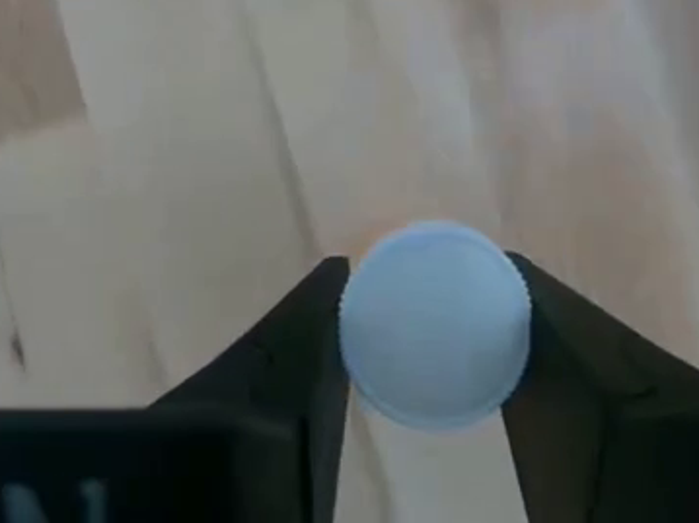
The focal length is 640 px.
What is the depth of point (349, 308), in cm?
8.6
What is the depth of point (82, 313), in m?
0.151
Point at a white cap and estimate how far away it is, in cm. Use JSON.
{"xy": [433, 300], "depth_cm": 8.6}
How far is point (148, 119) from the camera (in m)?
0.150
